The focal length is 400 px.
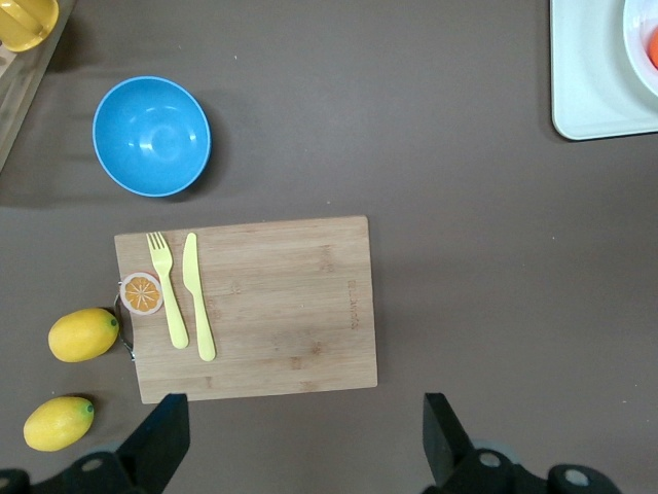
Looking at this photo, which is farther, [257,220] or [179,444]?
[257,220]

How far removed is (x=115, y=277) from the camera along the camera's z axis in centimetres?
53.5

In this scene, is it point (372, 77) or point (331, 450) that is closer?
point (372, 77)

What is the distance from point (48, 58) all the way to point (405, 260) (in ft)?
1.676

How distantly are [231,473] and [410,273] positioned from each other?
39.5cm

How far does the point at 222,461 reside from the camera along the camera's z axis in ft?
1.902

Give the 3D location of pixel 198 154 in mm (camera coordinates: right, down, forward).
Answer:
(-164, -119, 489)

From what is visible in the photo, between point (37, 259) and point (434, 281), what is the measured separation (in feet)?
1.757

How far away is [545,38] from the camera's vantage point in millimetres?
495

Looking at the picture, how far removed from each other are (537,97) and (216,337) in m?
0.523

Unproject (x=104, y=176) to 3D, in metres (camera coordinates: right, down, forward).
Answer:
(-0.296, -0.097, 0.514)

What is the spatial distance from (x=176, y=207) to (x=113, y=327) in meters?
0.177

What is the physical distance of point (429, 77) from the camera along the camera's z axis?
1.642 feet

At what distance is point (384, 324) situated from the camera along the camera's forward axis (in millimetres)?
550

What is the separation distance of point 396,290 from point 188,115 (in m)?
0.346

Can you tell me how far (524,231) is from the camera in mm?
532

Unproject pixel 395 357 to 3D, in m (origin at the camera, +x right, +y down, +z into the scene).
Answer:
(0.088, 0.149, 0.558)

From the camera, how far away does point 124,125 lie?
0.475m

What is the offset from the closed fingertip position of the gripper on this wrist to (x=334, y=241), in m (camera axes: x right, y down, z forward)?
(0.013, -0.075, 0.353)

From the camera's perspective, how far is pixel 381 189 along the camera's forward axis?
522 mm

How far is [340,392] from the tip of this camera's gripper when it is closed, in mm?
425

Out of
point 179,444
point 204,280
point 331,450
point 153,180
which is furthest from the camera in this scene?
point 331,450

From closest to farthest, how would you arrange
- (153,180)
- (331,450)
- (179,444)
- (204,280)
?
(179,444)
(153,180)
(204,280)
(331,450)

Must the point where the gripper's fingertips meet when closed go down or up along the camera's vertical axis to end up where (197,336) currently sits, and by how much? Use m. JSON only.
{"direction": "down", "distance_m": 0.051}

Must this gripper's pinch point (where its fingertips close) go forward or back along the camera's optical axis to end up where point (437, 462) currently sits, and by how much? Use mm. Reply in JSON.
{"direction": "back", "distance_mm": 36}

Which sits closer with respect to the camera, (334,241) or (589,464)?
(334,241)

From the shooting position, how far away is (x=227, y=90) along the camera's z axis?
499 millimetres
